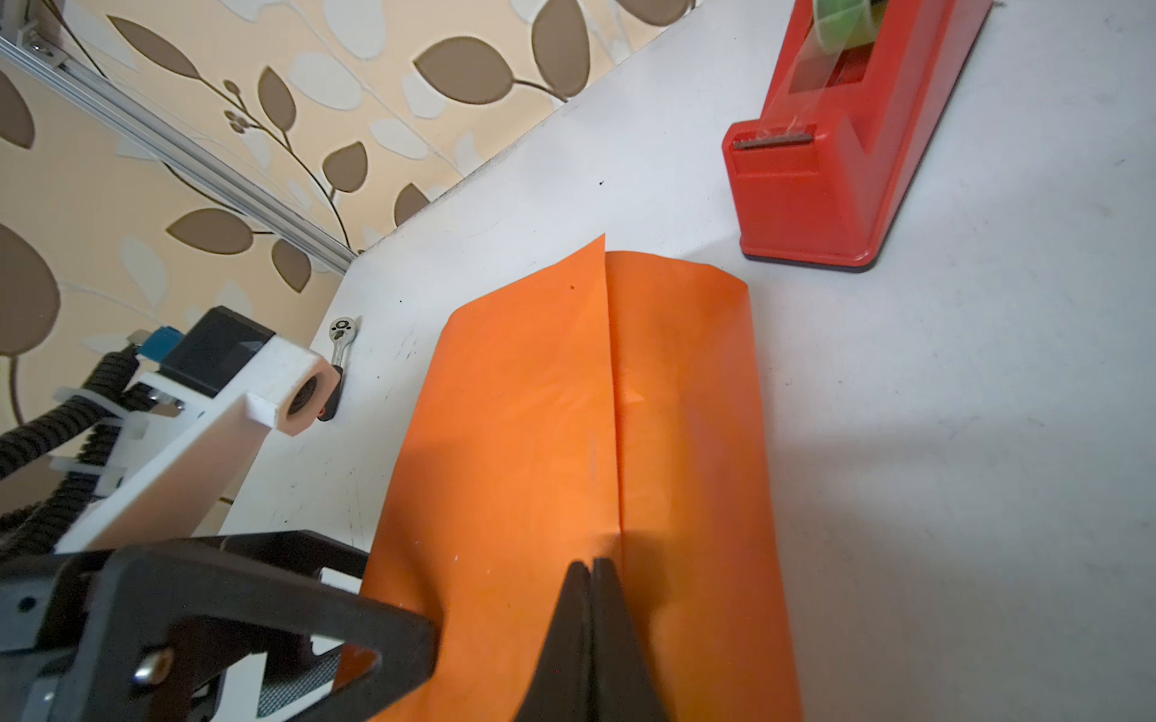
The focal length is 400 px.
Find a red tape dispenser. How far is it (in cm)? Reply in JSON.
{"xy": [820, 163], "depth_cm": 14.4}
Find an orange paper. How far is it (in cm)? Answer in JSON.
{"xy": [584, 444], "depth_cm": 11.7}
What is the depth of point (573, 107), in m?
0.45
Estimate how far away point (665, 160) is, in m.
0.30
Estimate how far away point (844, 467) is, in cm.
14.6
